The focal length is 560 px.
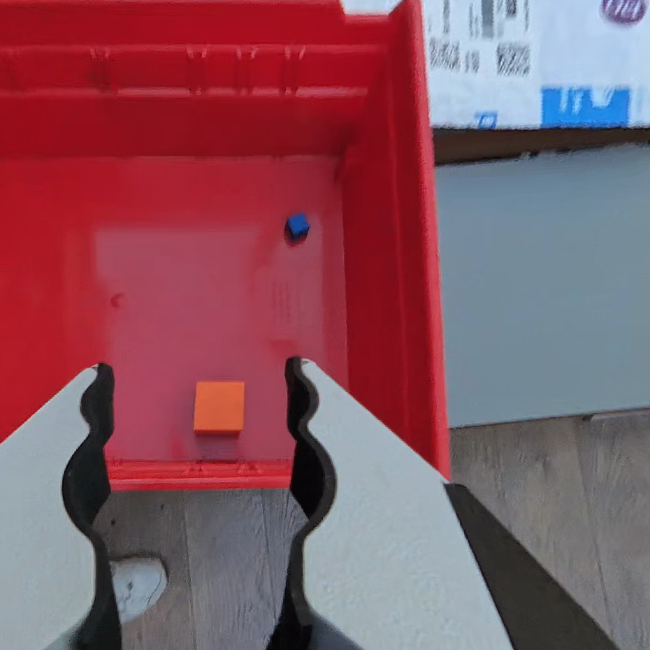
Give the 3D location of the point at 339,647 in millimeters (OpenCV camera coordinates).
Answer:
(1, 40, 65)

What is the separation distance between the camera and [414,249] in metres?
0.258

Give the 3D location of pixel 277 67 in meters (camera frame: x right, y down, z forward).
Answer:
(-0.030, -0.122, 0.302)

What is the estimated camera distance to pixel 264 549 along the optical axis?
109.0cm

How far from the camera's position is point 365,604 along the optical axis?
0.071 m

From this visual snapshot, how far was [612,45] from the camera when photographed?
390 mm

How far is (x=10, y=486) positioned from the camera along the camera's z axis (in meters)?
0.081

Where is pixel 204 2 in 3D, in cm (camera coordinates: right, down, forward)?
(-5.8, -13.7, 26.5)

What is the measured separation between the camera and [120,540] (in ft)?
3.389

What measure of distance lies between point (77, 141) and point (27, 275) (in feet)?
0.269

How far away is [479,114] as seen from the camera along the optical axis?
366 mm

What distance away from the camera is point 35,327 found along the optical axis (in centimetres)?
30.0

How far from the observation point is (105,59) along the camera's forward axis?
0.914ft
